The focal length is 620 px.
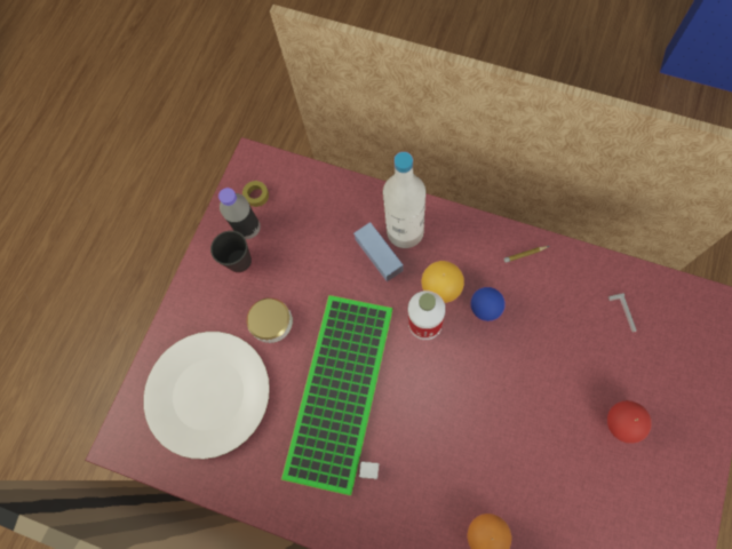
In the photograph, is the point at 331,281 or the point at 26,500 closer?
the point at 26,500

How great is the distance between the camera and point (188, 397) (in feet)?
3.94

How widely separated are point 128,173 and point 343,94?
3.060 feet

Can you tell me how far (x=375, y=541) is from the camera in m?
1.10

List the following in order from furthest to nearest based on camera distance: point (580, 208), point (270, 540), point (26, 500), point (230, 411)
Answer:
point (580, 208)
point (270, 540)
point (230, 411)
point (26, 500)

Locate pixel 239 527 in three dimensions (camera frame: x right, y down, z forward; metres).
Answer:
(-0.266, 0.536, 1.318)

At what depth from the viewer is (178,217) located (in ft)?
6.68

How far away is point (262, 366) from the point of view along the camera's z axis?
119.8cm

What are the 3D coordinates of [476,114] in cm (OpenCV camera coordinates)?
(25.6, -37.0, 141.6)

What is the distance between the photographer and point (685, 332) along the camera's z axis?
3.854ft

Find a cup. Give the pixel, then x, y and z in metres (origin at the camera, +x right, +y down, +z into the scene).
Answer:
[231, 251], at (-0.276, -0.048, 1.284)

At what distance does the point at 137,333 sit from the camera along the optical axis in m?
1.92

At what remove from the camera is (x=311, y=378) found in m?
1.19

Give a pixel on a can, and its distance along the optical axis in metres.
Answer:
(269,320), 1.206 metres

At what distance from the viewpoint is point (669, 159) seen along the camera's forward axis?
1.30m

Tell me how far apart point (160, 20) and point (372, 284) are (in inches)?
63.38

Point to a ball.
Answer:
[487, 303]

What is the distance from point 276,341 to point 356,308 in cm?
17.0

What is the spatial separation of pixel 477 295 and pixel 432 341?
0.418 ft

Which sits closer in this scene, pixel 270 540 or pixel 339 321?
pixel 339 321
